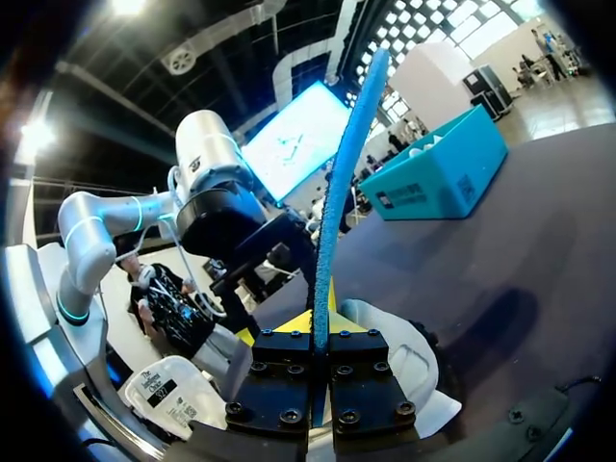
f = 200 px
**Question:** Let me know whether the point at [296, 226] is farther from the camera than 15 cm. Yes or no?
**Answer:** Yes

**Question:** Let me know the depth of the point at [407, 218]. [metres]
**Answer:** 0.494 m

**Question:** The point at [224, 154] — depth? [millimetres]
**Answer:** 221 mm

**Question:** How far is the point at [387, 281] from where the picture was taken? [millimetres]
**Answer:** 339 mm

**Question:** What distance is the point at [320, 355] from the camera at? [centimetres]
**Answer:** 8.1 cm

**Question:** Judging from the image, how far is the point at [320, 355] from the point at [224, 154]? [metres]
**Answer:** 0.245 m

